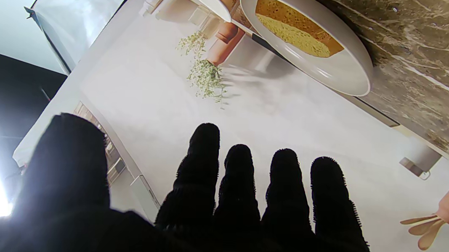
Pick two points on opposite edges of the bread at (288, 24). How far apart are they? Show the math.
True size ~ 13.9 cm
Opposite edges: (257, 3), (333, 54)
Apparent size = sqrt((333 - 257)**2 + (54 - 3)**2) = 92 px
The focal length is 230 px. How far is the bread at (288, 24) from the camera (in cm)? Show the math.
Distance from the camera = focal length * true size / apparent size = 230 * 13.9 / 92 = 34.8 cm
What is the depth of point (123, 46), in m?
1.039
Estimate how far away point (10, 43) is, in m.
2.164
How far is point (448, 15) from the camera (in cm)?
18.3
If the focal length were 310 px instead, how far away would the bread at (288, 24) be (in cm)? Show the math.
Distance from the camera = focal length * true size / apparent size = 310 * 13.9 / 92 = 46.8 cm
